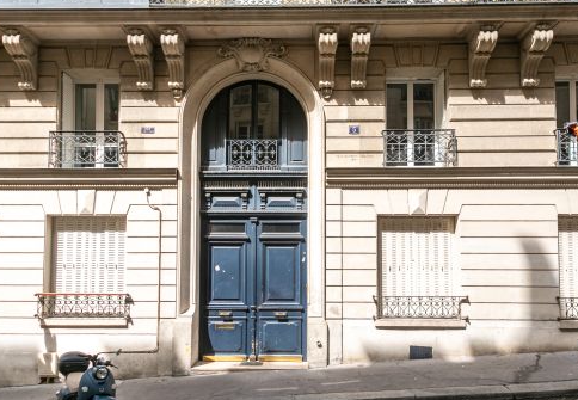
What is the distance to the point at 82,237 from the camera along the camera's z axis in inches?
422

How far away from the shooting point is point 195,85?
1075 cm

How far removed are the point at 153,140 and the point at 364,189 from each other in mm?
4009

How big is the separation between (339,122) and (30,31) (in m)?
5.83

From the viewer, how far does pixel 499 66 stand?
1060cm

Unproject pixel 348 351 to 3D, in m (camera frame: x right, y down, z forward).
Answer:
(1.05, 2.68, 10.41)

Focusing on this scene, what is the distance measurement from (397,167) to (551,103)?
10.1ft

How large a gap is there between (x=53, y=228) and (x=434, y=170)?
7098 mm

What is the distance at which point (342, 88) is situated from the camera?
10.7 meters

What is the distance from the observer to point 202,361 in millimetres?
10896

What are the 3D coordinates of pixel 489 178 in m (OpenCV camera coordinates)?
(3.59, -0.39, 10.44)

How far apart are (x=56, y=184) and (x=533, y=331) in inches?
351

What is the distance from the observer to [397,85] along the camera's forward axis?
11.1 m

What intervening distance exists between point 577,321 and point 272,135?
6.42m

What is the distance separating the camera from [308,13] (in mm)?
9865

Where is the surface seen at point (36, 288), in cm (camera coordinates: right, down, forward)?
(-458, 160, 1046)

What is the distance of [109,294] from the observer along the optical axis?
412 inches

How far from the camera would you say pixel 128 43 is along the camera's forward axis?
10.1 metres

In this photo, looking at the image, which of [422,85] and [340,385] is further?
[422,85]
